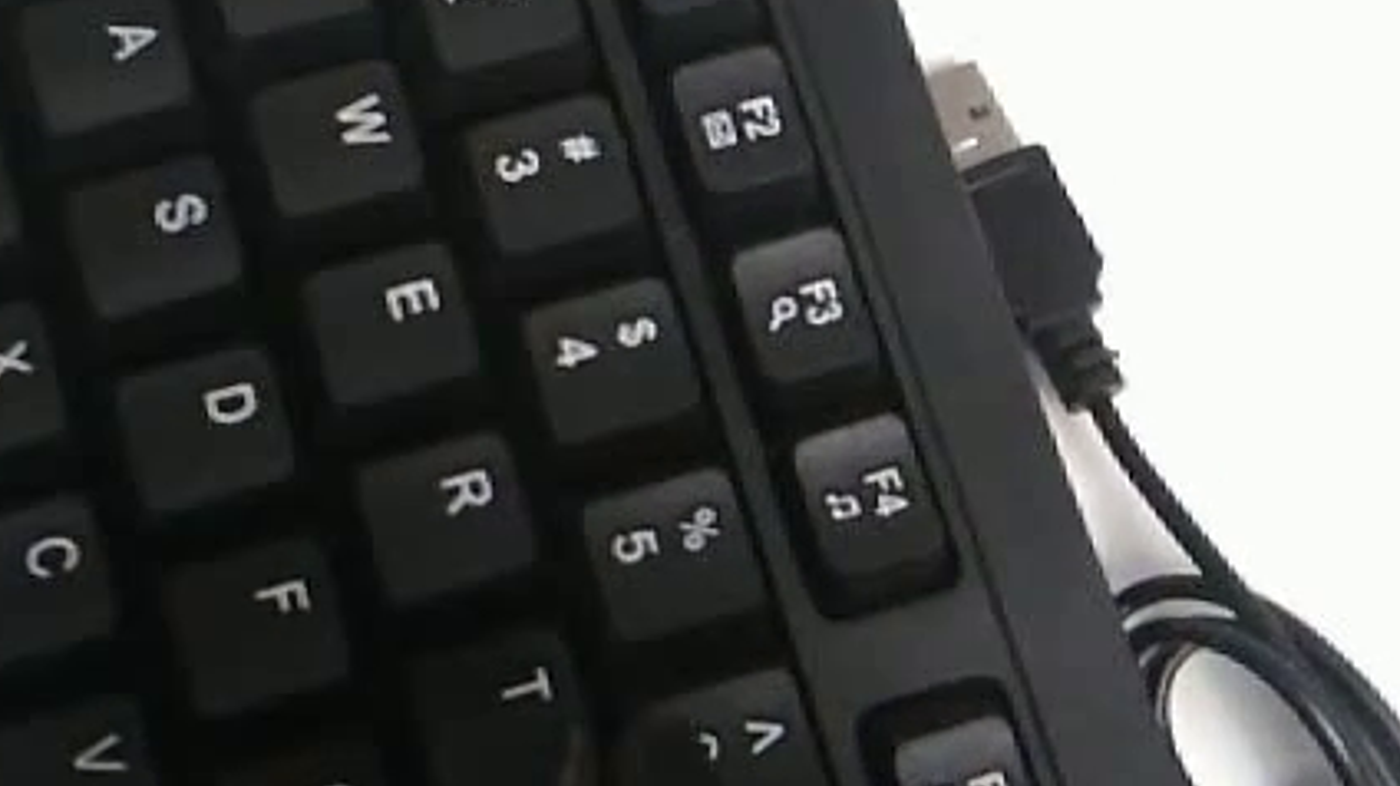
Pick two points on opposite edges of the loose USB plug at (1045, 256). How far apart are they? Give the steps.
Real size ≈ 4.0 cm
Edge pixels: (969, 64), (1102, 398)
Apparent size = √((1102 - 969)² + (398 - 64)²) = 360 px
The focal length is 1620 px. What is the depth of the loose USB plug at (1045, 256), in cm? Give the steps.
Depth = focal length × real size / apparent size = 1620 × 4.0 / 360 = 18.0 cm
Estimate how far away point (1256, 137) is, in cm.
18.0
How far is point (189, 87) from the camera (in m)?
0.156
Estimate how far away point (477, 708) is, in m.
0.145
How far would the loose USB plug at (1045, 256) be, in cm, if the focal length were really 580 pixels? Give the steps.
Depth = focal length × real size / apparent size = 580 × 4.0 / 360 = 6.4 cm
